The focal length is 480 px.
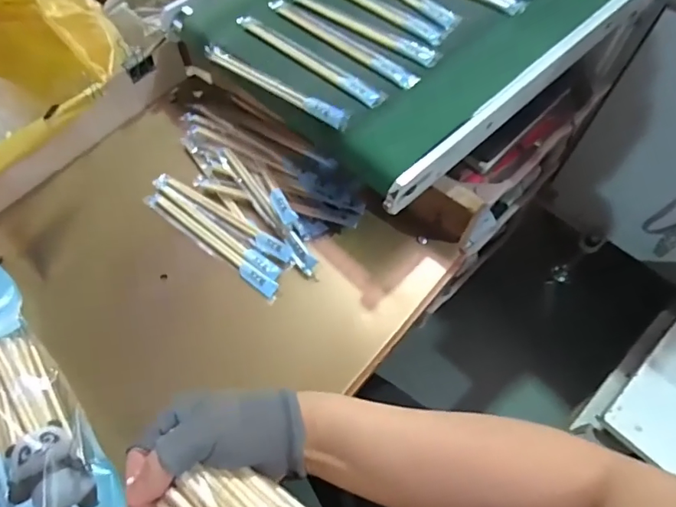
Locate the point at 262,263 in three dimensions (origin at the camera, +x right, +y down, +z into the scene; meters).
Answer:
(-0.091, 0.011, 0.568)

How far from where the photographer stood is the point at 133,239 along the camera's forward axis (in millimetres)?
572

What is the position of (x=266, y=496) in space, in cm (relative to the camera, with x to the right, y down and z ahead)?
(-4.6, 15.3, 30.1)

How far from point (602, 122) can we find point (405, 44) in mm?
496

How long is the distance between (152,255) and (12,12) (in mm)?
565

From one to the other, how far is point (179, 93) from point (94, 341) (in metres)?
0.40

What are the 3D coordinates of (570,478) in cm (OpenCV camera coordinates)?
(13.3, 12.9, 28.8)

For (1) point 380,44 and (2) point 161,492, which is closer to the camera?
(2) point 161,492

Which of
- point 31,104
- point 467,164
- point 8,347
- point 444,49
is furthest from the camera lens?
point 31,104

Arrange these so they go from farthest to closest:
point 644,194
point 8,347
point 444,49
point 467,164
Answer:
point 644,194 > point 467,164 > point 444,49 > point 8,347

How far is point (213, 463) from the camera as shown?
0.30 metres

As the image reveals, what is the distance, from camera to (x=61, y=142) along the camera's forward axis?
0.70m

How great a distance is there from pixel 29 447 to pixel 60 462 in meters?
0.03

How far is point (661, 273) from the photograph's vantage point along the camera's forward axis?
3.304 ft

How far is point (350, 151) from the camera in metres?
0.53

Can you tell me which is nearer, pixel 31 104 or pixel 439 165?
pixel 439 165

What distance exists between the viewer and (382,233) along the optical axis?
605 mm

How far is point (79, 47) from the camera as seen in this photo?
2.237ft

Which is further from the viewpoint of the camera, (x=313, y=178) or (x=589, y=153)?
(x=589, y=153)

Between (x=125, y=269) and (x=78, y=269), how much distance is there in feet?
0.17

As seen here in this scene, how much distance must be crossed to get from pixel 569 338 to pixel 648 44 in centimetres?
62.6

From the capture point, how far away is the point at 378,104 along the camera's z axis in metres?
0.55

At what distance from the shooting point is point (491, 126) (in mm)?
574
